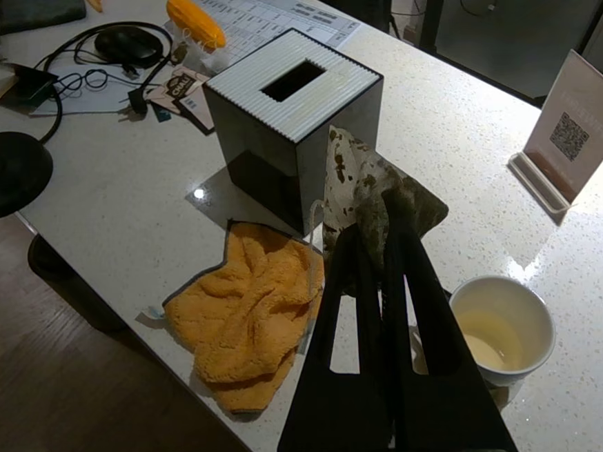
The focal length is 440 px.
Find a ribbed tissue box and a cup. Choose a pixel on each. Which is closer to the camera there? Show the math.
Ribbed tissue box: pixel (294, 88), depth ≈ 47.7 cm
Cup: pixel (502, 316), depth ≈ 42.2 cm
Compare the depths: 42.2 < 47.7
Closer: cup
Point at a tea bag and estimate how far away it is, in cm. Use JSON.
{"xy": [364, 177], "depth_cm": 11.3}
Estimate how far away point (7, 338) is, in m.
1.367
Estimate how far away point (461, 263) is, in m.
0.521
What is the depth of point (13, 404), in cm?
126.3
